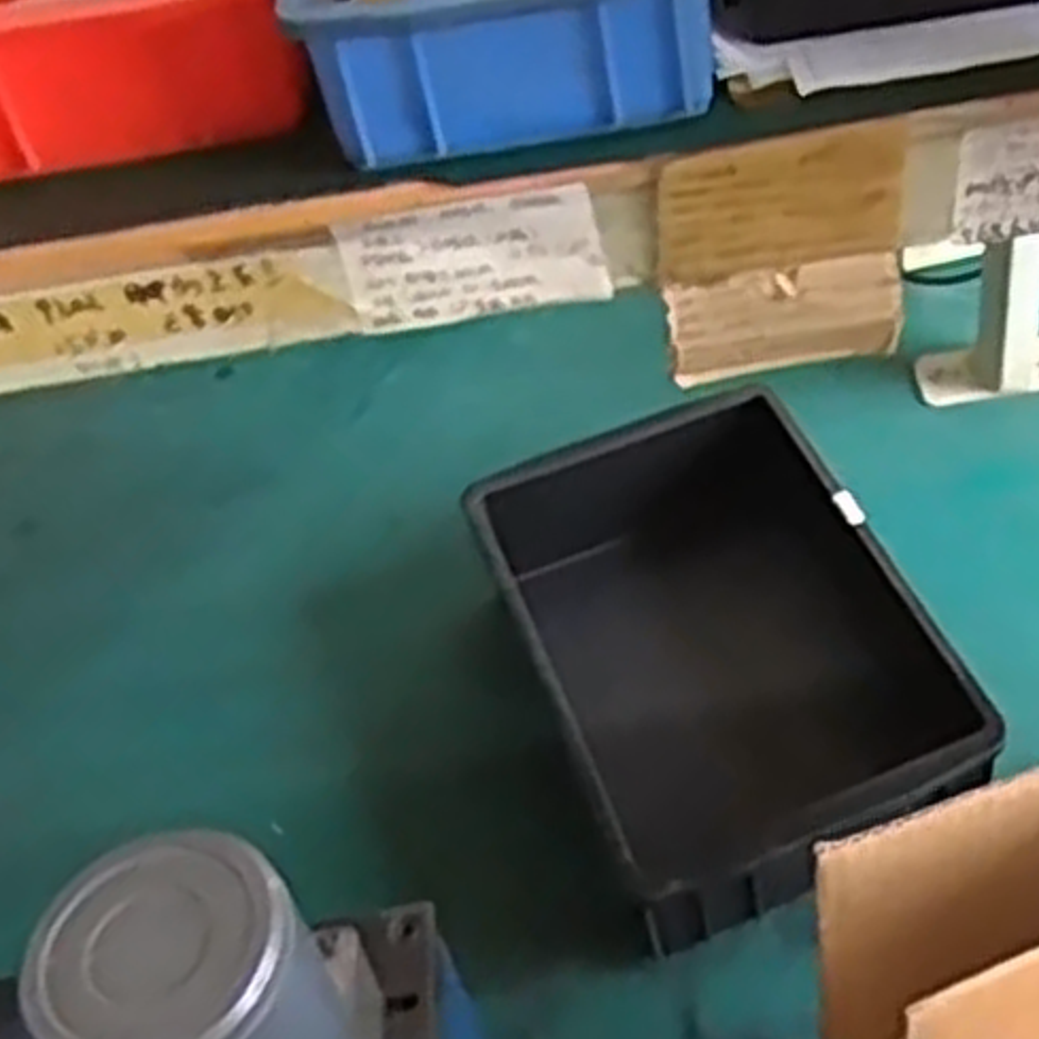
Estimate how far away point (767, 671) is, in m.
0.776
